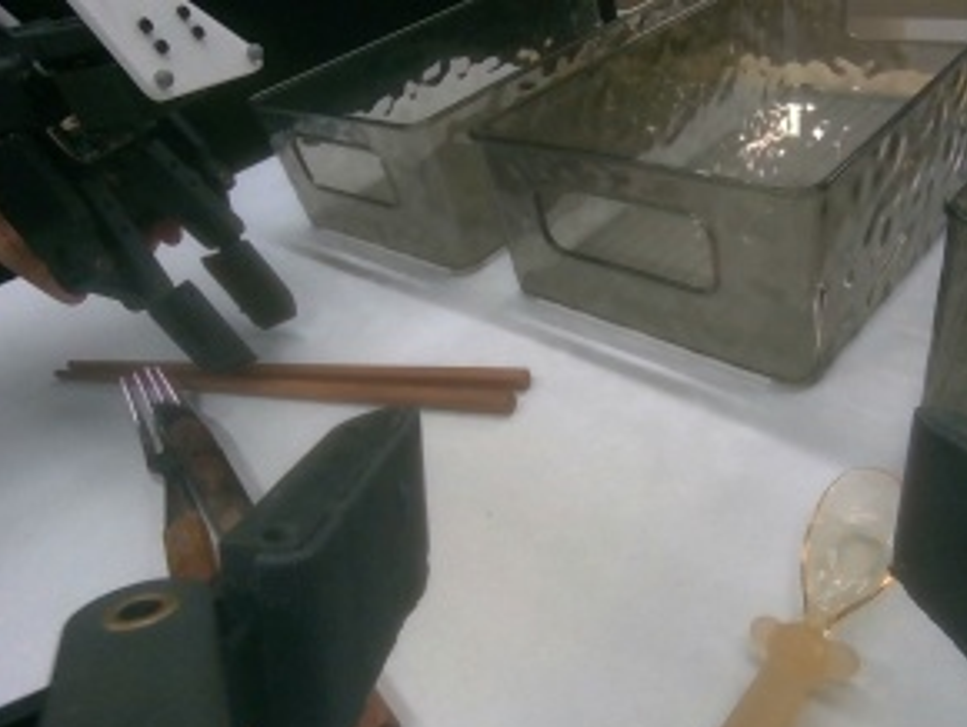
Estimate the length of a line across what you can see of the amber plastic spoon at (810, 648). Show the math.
Physical size ≈ 2.7 cm
Opposite edges: (754, 623), (854, 668)
Apparent size = √((854 - 754)² + (668 - 623)²) = 110 px
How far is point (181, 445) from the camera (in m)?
0.28
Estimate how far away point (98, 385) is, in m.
0.35
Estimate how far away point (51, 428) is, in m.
0.32
